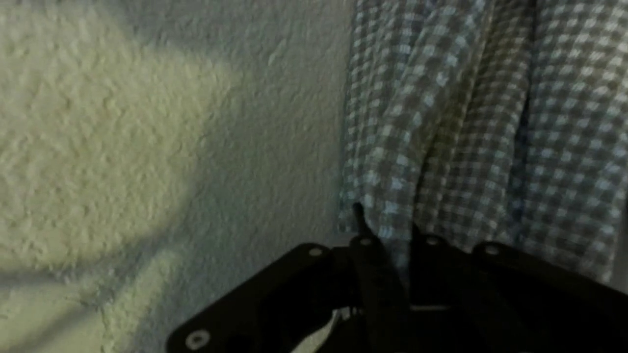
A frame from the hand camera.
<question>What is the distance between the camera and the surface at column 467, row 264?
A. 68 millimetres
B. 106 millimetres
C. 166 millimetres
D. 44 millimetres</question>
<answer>B.</answer>
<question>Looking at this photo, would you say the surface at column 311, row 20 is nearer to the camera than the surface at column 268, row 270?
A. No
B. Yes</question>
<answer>A.</answer>
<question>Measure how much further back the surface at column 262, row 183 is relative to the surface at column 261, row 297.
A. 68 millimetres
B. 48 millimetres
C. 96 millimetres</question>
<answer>A.</answer>
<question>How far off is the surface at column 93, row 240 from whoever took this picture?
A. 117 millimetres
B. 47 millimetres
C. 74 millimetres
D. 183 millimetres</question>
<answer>A.</answer>
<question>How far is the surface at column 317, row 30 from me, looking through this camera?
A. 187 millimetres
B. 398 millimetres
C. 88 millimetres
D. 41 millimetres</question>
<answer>A.</answer>
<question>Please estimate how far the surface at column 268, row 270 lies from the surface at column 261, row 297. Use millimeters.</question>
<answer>13 millimetres</answer>
